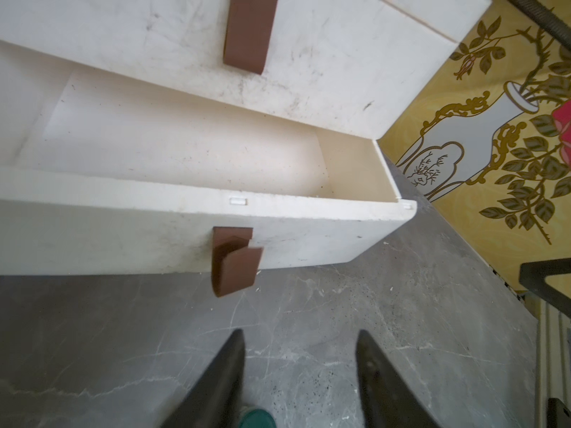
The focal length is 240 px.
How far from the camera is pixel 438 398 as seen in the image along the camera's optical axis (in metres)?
0.270

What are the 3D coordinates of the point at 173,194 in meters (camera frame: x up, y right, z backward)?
(0.008, -0.049, -0.107)

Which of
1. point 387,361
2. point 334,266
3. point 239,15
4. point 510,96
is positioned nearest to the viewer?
point 387,361

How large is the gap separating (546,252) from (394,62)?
21.50 inches

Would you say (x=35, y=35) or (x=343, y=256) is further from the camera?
(x=343, y=256)

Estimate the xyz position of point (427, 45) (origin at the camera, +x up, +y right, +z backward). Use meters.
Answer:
(0.094, 0.084, -0.136)

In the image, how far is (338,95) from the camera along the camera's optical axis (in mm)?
154

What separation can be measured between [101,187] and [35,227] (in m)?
0.030

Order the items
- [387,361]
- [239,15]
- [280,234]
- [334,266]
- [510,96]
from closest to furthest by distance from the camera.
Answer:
[387,361] < [239,15] < [280,234] < [334,266] < [510,96]

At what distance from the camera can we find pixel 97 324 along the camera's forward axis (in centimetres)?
19.7

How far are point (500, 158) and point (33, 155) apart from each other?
63.2 cm

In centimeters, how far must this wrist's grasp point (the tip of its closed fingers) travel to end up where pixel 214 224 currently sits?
6.3

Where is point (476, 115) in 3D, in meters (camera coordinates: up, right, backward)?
(0.174, 0.360, -0.428)

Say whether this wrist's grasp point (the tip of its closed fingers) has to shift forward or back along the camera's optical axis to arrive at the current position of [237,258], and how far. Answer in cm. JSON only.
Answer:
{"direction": "forward", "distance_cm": 3.2}

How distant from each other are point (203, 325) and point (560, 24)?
55.5cm

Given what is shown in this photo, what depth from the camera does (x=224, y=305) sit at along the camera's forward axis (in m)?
0.237

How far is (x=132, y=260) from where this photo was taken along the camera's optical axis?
13.9 cm

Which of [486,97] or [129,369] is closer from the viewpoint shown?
[129,369]

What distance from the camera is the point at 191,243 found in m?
0.133

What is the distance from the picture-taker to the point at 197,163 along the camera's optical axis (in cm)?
20.4

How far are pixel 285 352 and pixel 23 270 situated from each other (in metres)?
0.198

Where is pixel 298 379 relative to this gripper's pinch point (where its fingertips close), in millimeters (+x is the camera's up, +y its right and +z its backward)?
(-97, 8, -132)

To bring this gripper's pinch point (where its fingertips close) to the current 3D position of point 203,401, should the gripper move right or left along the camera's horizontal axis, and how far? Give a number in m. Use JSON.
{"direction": "left", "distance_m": 0.028}

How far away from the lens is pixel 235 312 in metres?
0.238

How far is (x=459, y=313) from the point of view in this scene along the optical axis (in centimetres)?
34.9

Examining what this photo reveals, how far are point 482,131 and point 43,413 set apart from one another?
25.61 inches
